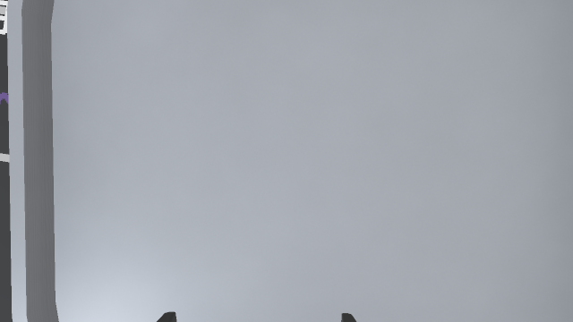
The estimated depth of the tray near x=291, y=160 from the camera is 209 millimetres.
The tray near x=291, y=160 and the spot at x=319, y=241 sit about 38 millimetres from each other.
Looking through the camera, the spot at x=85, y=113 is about 218 millimetres away.
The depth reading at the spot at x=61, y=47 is 218 millimetres.
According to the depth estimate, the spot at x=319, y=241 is 208 millimetres from the camera.
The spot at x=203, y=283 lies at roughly 213 millimetres from the camera.
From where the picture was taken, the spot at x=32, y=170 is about 204 millimetres away.
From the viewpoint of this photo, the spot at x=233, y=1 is 211 millimetres away.
